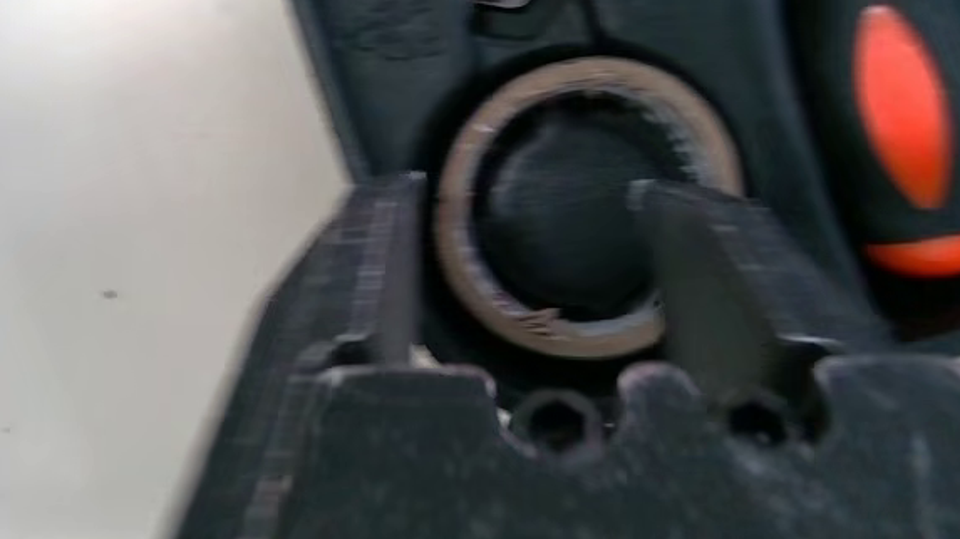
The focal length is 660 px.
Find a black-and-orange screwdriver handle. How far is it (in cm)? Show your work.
Position in the image: (892, 76)
Edge pixels: (799, 43), (958, 3)
Apparent size = sqrt((958 - 799)^2 + (43 - 3)^2) = 164 px
Actual size: about 2.6 cm
Depth = focal length * actual size / apparent size = 660 * 2.6 / 164 = 10.5 cm
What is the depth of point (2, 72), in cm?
14.5
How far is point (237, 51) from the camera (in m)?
0.14
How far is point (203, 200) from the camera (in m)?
0.14
